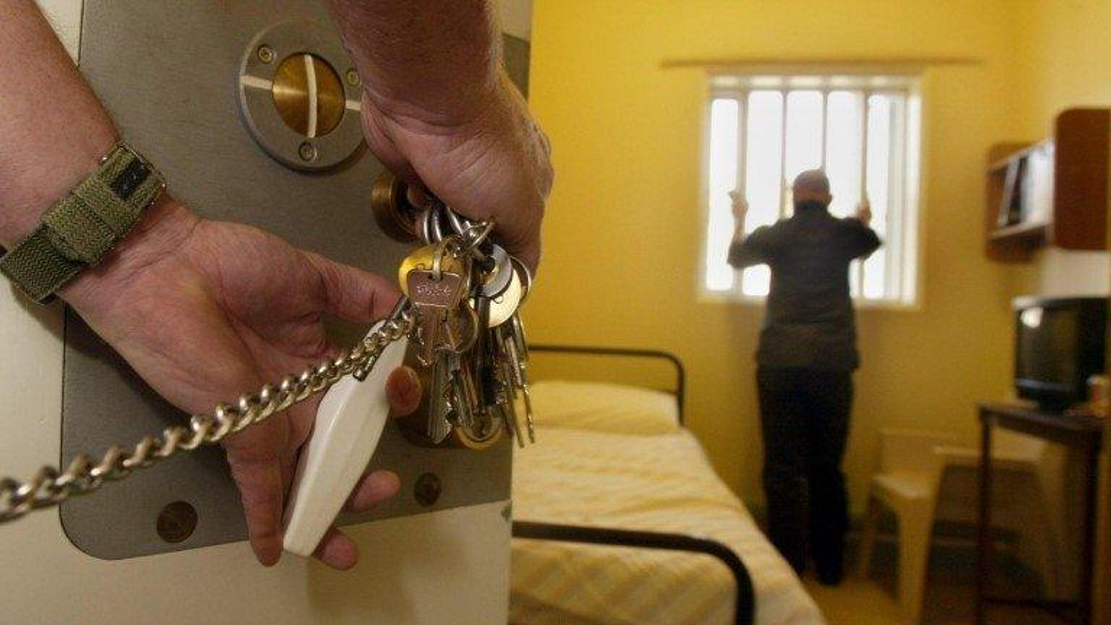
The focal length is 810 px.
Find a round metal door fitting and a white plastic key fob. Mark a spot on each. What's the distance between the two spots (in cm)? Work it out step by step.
Round metal door fitting: pixel (301, 96), depth ≈ 50.0 cm
White plastic key fob: pixel (339, 452), depth ≈ 45.9 cm
Offset across the image ≈ 21.5 cm
Depth offset = 50.0 - 45.9 = 4.1 cm
Total distance = √(offset across the image² + depth offset²) = √(21.5² + 4.1²) = 21.9 cm
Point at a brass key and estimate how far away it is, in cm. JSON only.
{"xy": [433, 294], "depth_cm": 40.6}
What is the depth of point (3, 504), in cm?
30.7
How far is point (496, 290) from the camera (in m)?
0.452
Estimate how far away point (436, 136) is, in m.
0.414
